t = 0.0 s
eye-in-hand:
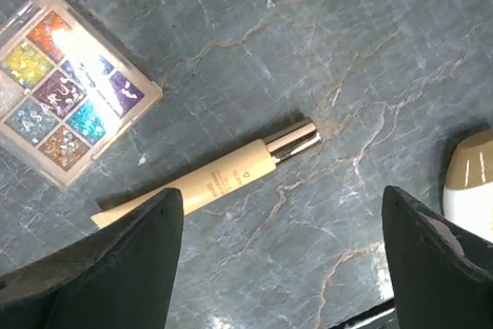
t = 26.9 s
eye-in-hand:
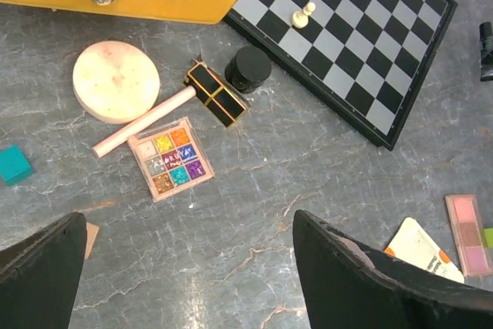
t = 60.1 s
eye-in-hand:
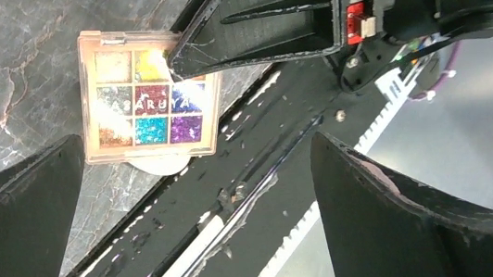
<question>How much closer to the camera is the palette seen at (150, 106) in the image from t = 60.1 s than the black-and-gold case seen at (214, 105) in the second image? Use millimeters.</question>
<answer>208 millimeters</answer>
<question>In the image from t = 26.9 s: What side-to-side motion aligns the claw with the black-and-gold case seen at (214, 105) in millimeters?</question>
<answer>28 millimeters right</answer>
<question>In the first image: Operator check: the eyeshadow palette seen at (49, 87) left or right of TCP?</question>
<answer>Left</answer>
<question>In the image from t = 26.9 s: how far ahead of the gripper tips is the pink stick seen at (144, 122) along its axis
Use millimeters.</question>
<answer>209 millimeters</answer>
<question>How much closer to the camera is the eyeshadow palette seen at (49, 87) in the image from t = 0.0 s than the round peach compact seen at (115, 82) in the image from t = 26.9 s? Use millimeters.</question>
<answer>176 millimeters</answer>
